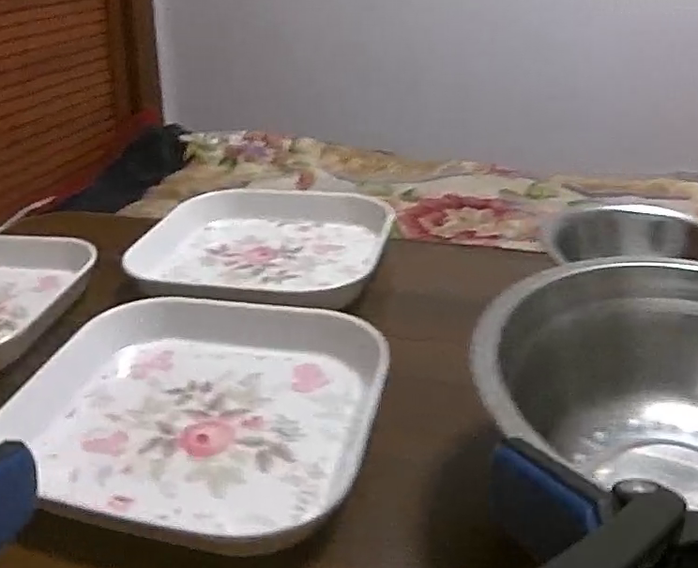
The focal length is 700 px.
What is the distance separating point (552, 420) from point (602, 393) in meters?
0.033

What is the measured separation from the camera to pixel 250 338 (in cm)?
34.7

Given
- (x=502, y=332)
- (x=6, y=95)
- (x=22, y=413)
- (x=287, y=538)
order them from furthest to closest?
(x=6, y=95) → (x=22, y=413) → (x=502, y=332) → (x=287, y=538)

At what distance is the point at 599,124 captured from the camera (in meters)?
2.062

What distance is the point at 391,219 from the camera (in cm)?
44.8

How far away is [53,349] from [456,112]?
1995 mm

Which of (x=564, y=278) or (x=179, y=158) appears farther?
(x=179, y=158)

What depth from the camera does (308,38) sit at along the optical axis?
2.234 meters

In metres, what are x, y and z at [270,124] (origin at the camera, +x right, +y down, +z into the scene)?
(-0.270, -0.563, 2.403)

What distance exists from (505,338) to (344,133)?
2.148 meters

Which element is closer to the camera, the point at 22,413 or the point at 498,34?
the point at 22,413

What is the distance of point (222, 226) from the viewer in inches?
19.36

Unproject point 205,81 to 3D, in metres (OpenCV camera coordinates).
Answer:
(-0.507, -0.734, 2.405)

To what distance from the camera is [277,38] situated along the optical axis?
226.5cm

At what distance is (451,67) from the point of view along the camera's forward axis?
6.996 ft

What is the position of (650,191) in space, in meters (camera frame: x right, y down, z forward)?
(0.641, -0.191, 1.367)

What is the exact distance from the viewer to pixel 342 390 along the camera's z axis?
31.3 cm

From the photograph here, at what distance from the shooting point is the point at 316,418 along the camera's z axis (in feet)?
0.972

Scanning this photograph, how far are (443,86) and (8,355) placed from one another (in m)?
2.019

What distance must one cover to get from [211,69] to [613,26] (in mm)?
1382

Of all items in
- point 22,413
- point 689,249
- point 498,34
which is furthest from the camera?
point 498,34

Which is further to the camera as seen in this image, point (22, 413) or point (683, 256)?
point (683, 256)

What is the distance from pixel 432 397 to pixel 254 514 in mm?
105
